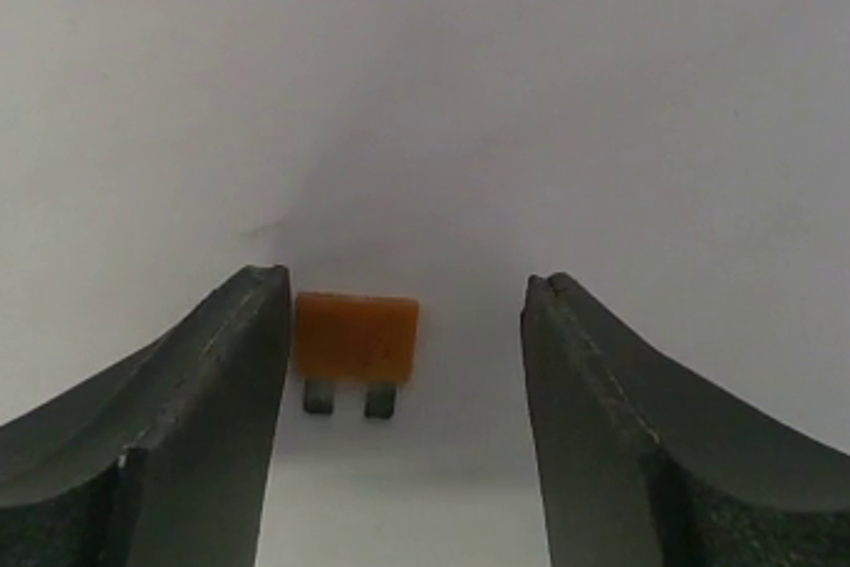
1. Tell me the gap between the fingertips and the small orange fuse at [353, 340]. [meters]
0.010
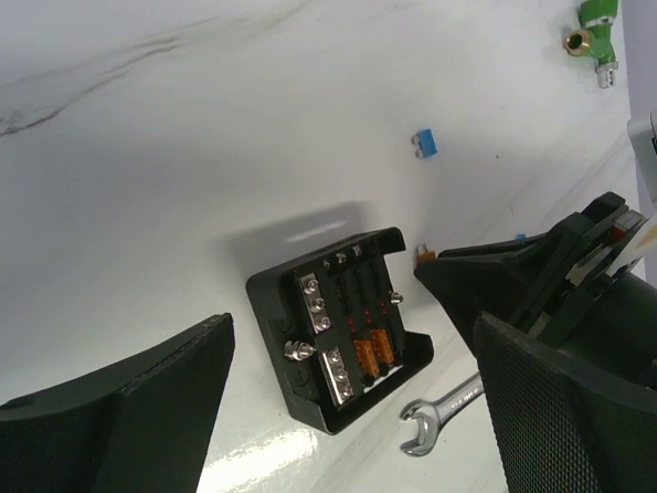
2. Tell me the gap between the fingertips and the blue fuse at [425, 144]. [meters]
0.203
